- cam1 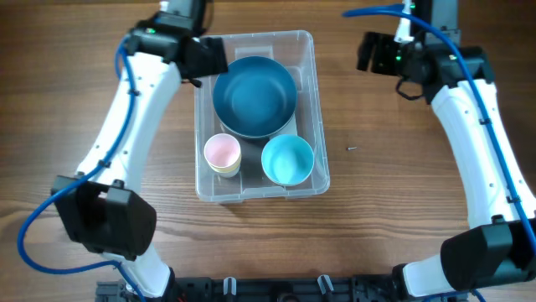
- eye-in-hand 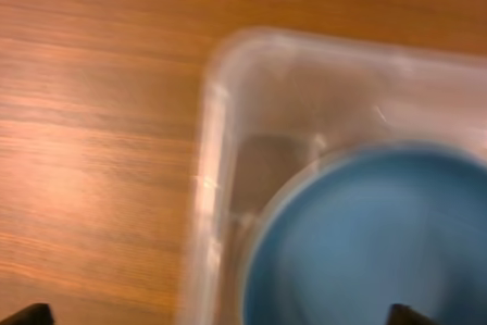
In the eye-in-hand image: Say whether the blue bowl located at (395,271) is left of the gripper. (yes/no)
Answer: No
